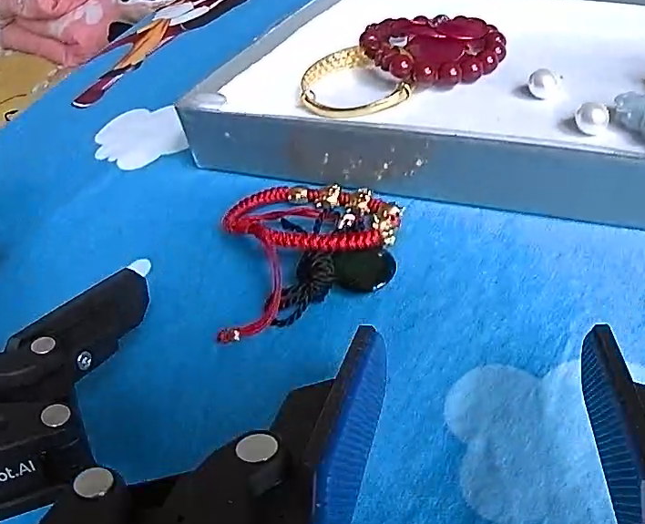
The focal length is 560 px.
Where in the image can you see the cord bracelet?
[316, 224]

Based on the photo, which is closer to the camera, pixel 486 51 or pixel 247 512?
pixel 247 512

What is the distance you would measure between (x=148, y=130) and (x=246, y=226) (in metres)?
0.150

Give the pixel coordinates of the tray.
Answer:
[553,174]

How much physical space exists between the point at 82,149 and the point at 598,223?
0.933ft

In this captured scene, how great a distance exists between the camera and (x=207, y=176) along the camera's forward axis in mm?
255

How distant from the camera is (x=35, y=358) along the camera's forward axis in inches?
5.02

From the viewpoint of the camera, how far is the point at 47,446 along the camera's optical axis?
109 millimetres

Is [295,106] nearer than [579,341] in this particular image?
No

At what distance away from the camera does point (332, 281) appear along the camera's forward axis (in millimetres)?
177

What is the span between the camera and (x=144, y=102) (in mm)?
341

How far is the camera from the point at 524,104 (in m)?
0.232

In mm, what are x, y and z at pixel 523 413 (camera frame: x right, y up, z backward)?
(50, -40, -135)

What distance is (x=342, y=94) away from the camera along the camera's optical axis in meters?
0.273

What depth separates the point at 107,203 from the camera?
0.262 metres

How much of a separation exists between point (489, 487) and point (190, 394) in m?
0.093

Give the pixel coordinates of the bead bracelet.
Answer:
[435,51]

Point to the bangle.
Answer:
(353, 87)

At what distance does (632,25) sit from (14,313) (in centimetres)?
34.2

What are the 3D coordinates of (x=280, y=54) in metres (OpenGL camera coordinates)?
(-0.027, 0.110, -0.291)

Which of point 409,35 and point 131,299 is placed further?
point 409,35
